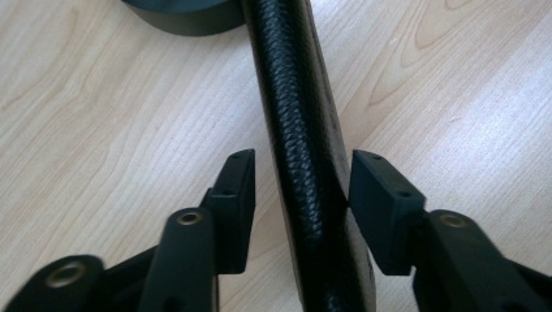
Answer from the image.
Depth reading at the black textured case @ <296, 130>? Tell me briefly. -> Roughly 3.7 inches from the viewpoint.
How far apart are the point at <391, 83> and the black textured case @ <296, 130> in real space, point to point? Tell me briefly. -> About 4.5 inches.
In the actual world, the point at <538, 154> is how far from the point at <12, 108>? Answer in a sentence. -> My estimate is 14.5 inches.
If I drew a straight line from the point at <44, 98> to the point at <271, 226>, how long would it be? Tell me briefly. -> About 7.9 inches, straight-line.
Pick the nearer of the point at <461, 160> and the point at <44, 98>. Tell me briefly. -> Going with the point at <461, 160>.
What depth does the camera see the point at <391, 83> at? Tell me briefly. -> 7.0 inches or so.
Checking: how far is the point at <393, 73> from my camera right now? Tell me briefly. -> 7.0 inches.
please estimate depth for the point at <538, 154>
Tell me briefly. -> Close to 6.4 inches.
